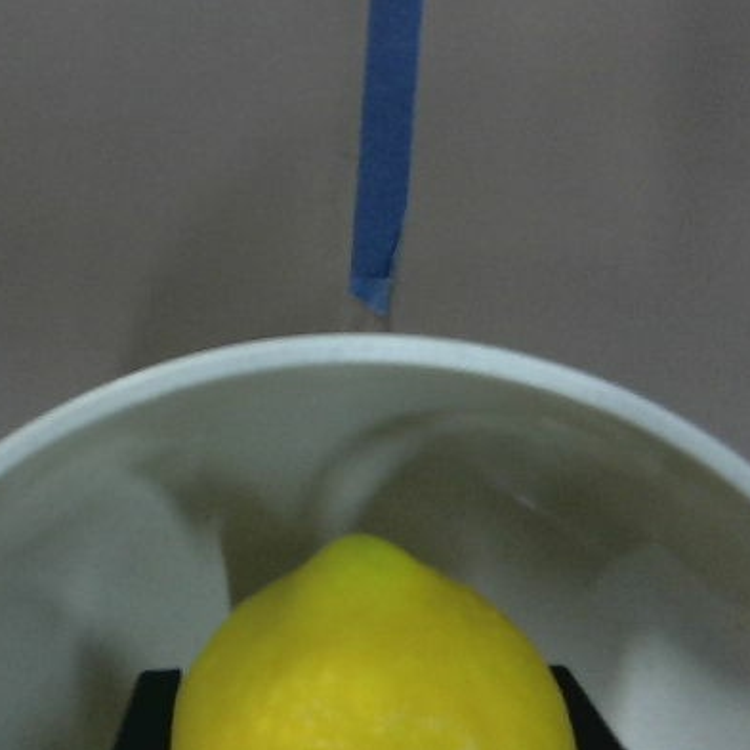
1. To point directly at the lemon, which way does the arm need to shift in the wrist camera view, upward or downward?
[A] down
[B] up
[B]
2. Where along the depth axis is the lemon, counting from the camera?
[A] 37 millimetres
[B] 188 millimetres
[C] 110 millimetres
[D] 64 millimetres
[C]
